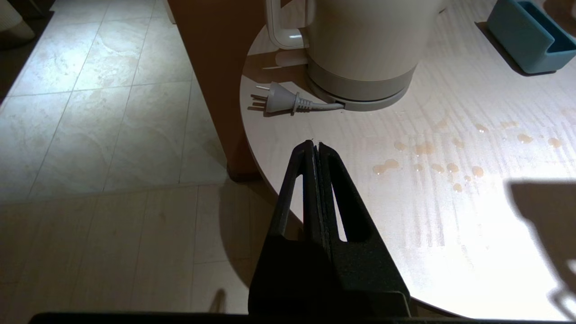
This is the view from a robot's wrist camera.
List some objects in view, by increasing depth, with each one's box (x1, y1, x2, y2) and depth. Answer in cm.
1. beige electric kettle: [266, 0, 444, 111]; 30.6 cm
2. brown liquid droplet: [472, 166, 484, 178]; 32.2 cm
3. brown liquid droplet: [373, 159, 399, 175]; 33.1 cm
4. brown liquid droplet: [415, 141, 435, 156]; 34.2 cm
5. gray kettle base: [306, 73, 410, 111]; 36.8 cm
6. blue rectangular holder: [487, 0, 576, 74]; 37.5 cm

